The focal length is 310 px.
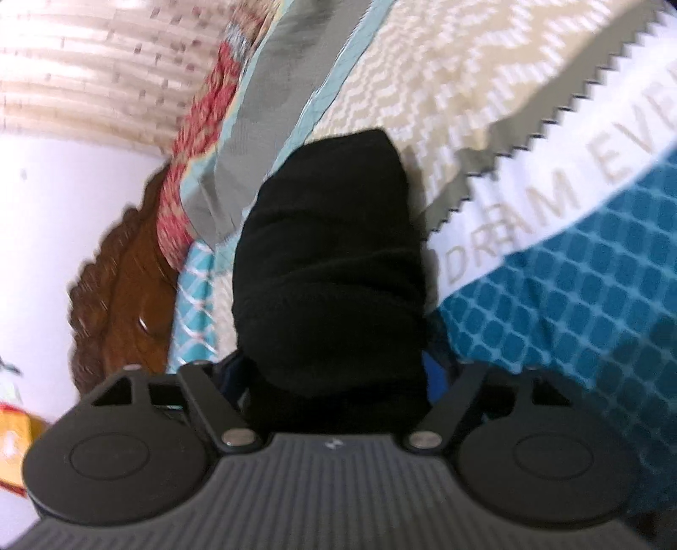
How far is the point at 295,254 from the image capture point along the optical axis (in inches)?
5.47

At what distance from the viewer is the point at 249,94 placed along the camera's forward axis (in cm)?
64.9

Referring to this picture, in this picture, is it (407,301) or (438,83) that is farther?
(438,83)

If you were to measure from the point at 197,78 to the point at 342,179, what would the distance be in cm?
149.0

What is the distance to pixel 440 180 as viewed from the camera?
0.178m

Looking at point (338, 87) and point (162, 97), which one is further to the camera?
point (162, 97)

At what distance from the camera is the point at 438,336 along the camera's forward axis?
0.142 meters

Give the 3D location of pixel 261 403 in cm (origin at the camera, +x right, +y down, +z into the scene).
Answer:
(-2.8, 5.3, 11.4)

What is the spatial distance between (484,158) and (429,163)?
0.054 metres

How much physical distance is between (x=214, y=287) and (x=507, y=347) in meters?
0.890

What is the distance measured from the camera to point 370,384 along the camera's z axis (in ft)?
0.359

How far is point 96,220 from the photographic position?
1.197 meters

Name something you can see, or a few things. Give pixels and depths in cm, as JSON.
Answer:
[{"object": "bedspread", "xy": [593, 296], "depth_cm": 8.4}]

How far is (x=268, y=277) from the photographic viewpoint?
0.450ft

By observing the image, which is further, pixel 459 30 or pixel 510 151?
pixel 459 30

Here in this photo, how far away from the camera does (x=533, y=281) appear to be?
0.109 metres

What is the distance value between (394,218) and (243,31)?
3.466 ft

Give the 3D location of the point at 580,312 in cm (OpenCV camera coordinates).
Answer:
(8.9, 1.6, 8.8)
